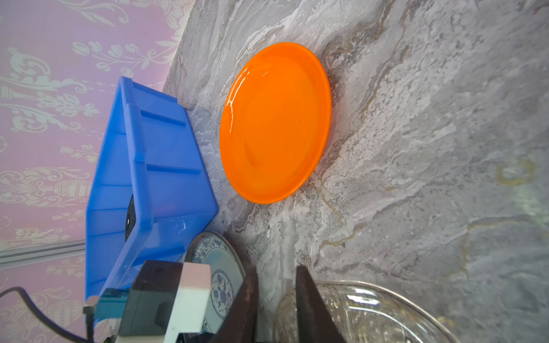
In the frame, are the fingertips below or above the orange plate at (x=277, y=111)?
The fingertips appear below the orange plate at (x=277, y=111) in the frame.
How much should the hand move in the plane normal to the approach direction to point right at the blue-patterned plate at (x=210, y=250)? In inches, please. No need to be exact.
Go 3 inches to the left and 5 inches down.
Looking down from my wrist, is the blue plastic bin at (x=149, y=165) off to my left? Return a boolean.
True
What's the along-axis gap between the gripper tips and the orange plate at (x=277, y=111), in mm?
Approximately 147 millimetres.
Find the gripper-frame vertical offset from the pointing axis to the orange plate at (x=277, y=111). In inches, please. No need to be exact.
The TCP, moving up or down in the gripper's own frame to center on the orange plate at (x=277, y=111), needs to go 2 inches up.
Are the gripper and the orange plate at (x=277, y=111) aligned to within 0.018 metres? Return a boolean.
False
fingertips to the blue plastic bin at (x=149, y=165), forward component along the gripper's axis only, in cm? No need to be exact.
Roughly 14 centimetres ahead of the tips.
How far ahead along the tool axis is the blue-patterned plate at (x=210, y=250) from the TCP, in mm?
Approximately 129 millimetres.
